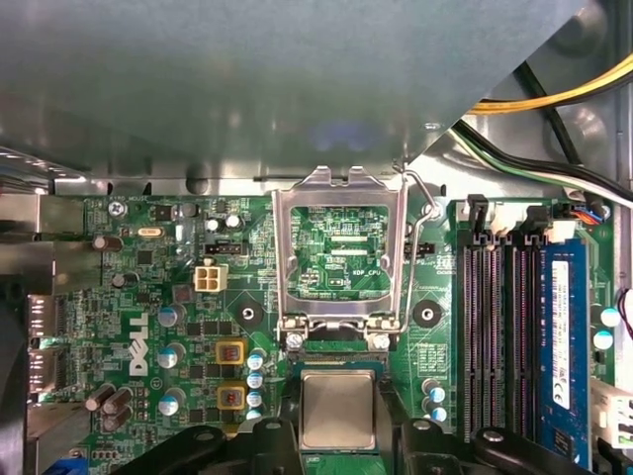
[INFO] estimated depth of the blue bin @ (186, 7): Can't see any blue bin.
[INFO] the point at (176, 202) depth: 6.5 inches.
[INFO] pixel of the motherboard: (149, 298)
